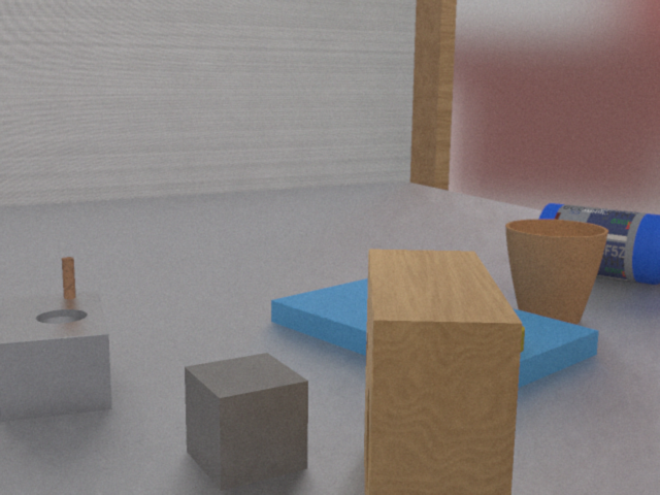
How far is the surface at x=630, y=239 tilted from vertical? 22 degrees
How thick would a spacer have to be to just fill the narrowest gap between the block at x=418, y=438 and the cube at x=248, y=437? 2.7 centimeters
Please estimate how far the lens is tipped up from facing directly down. 78 degrees
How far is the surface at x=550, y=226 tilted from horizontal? 84 degrees
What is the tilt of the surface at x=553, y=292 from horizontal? 77 degrees
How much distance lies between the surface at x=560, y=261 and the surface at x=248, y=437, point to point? 31.7 centimeters
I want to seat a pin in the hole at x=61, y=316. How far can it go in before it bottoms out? 0.4 centimeters
